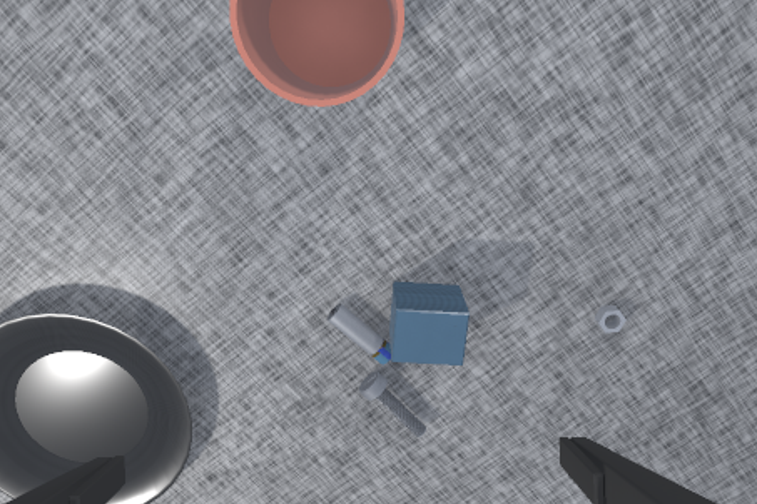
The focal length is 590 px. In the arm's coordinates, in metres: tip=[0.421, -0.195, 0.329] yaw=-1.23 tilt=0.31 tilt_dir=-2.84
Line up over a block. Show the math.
Block: at (428, 324)
Spot straight below the gripper: (360, 188)
Offset right in the picture ≈ 0.038 m
Offset up in the picture ≈ -0.074 m
Picture right, in the arm's axes = (cos(yaw), sin(yaw)) = (cos(-1.23), sin(-1.23)) = (0.334, -0.942)
Picture up, in the arm's axes = (-sin(yaw), cos(yaw)) = (0.942, 0.334)
Move = offset right × picture right + offset up × picture up = 0.038 × (0.334, -0.942) + (-0.074) × (0.942, 0.334) = (-0.057, -0.061) m
Goal = tip + move = (0.421, -0.195) + (-0.057, -0.061) = (0.364, -0.256) m
Length of the move = √((-0.057)² + (-0.061)²) = 0.083 m
Lined up before the move (within 0.02 m)? 0.083 ≥ 0.02, so no
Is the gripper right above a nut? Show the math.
Nut: at (614, 322)
Spot straight below the gripper: (360, 188)
Offset right in the picture ≈ 0.170 m
Offset up in the picture ≈ -0.099 m
Picture right, in the arm's axes = (cos(yaw), sin(yaw)) = (cos(-1.23), sin(-1.23)) = (0.334, -0.942)
Picture up, in the arm's axes = (-sin(yaw), cos(yaw)) = (0.942, 0.334)
Move = offset right × picture right + offset up × picture up = 0.170 × (0.334, -0.942) + (-0.099) × (0.942, 0.334) = (-0.036, -0.193) m
Goal = tip + move = (0.421, -0.195) + (-0.036, -0.193) = (0.385, -0.388) m
Length of the move = √((-0.036)² + (-0.193)²) = 0.196 m
Lined up (within 0.02 m)? 0.196 ≥ 0.02, so no
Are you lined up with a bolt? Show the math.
Bolt: at (380, 391)
Spot straight below the gripper: (360, 188)
Offset right in the picture ≈ 0.009 m
Offset up in the picture ≈ -0.137 m
Picture right, in the arm's axes = (cos(yaw), sin(yaw)) = (cos(-1.23), sin(-1.23)) = (0.334, -0.942)
Picture up, in the arm's axes = (-sin(yaw), cos(yaw)) = (0.942, 0.334)
Move = offset right × picture right + offset up × picture up = 0.009 × (0.334, -0.942) + (-0.137) × (0.942, 0.334) = (-0.126, -0.054) m
Goal = tip + move = (0.421, -0.195) + (-0.126, -0.054) = (0.295, -0.249) m
Length of the move = √((-0.126)² + (-0.054)²) = 0.137 m
Lined up (within 0.02 m)? 0.137 ≥ 0.02, so no
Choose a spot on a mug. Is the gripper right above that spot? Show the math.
Mug: at (311, 10)
Spot straight below the gripper: (360, 188)
Offset right in the picture ≈ -0.024 m
Offset up in the picture ≈ 0.105 m
Picture right, in the arm's axes = (cos(yaw), sin(yaw)) = (cos(-1.23), sin(-1.23)) = (0.334, -0.942)
Picture up, in the arm's axes = (-sin(yaw), cos(yaw)) = (0.942, 0.334)
Move = offset right × picture right + offset up × picture up = -0.024 × (0.334, -0.942) + 0.105 × (0.942, 0.334) = (0.091, 0.058) m
Goal = tip + move = (0.421, -0.195) + (0.091, 0.058) = (0.512, -0.137) m
Length of the move = √(0.091² + 0.058²) = 0.108 m
Lined up (within 0.02 m)? 0.108 ≥ 0.02, so no
